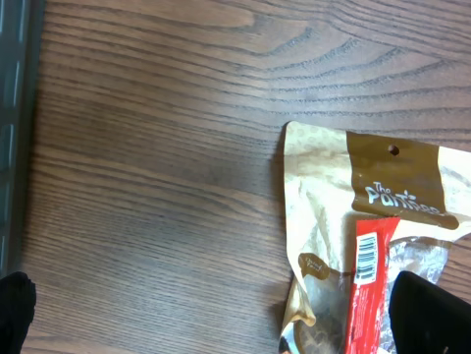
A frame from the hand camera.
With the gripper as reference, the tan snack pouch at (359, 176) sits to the right.
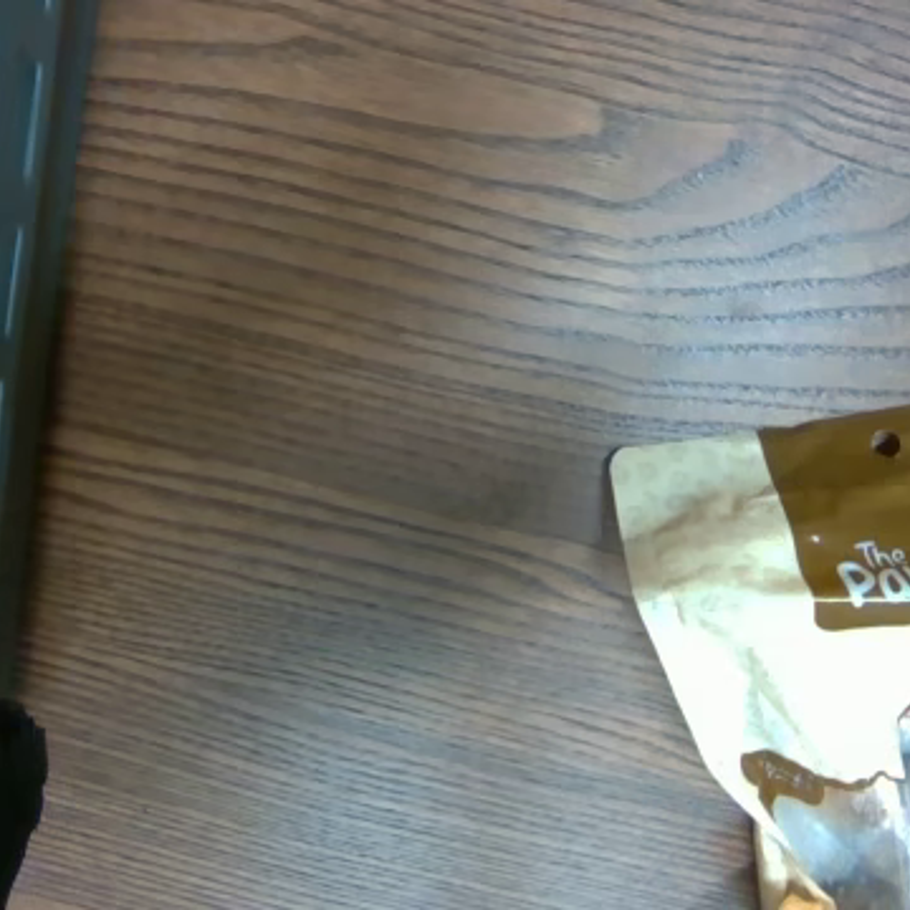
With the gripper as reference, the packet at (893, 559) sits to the right.
